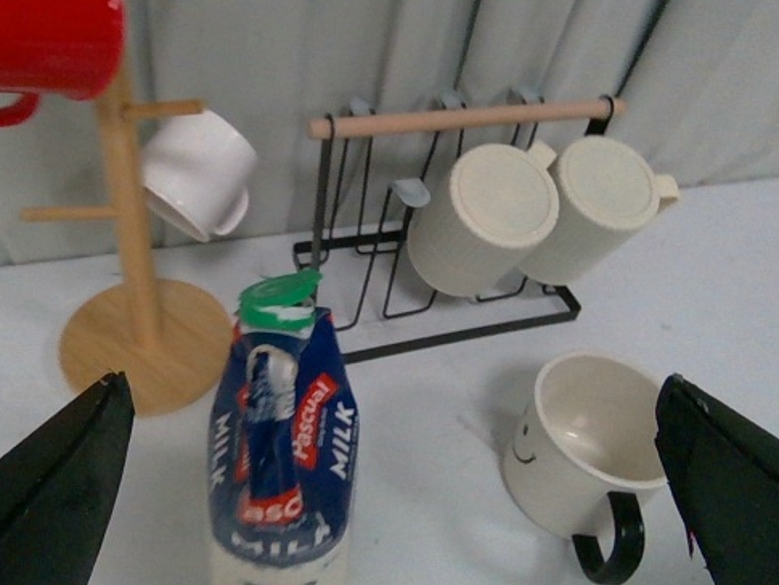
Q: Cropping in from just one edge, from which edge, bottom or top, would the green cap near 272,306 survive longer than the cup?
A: bottom
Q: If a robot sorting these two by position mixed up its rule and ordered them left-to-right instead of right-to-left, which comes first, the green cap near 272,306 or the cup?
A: the green cap
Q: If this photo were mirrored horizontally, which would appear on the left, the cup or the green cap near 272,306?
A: the cup
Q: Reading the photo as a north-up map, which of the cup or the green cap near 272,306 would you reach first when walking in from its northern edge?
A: the green cap
